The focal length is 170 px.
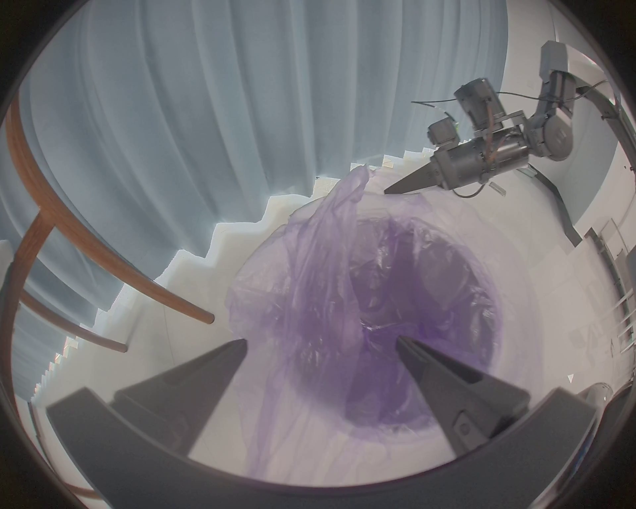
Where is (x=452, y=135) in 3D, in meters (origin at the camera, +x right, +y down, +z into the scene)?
(0.176, -0.156, 0.158)

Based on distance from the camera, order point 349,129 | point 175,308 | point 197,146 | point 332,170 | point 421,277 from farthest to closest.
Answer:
point 332,170 > point 349,129 > point 197,146 > point 175,308 > point 421,277

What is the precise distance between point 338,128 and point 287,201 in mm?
297

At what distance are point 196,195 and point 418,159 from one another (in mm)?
1054

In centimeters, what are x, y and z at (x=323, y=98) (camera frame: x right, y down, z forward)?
(1.6, -45.2, 39.0)

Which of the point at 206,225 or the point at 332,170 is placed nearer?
the point at 206,225

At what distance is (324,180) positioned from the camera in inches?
24.68

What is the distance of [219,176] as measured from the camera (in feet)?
1.266

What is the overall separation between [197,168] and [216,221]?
192 mm

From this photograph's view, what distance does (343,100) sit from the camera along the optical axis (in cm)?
39.4

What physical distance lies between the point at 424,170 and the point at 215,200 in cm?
51.3

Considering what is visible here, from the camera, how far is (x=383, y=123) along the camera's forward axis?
530 mm

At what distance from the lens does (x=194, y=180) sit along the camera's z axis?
1.230ft

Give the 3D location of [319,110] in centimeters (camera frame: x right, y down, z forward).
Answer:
(0.6, -43.1, 41.9)

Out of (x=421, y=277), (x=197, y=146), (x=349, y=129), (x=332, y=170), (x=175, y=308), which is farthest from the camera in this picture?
(x=332, y=170)

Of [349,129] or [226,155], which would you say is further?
[349,129]

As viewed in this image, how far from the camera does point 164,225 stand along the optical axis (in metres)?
0.365

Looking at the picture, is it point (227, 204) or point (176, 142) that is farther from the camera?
point (227, 204)

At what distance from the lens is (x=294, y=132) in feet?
1.306

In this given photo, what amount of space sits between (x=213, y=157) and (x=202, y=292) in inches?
13.70

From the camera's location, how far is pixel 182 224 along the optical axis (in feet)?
1.159

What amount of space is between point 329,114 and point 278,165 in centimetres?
22.4

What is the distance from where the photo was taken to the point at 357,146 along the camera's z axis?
61.0cm
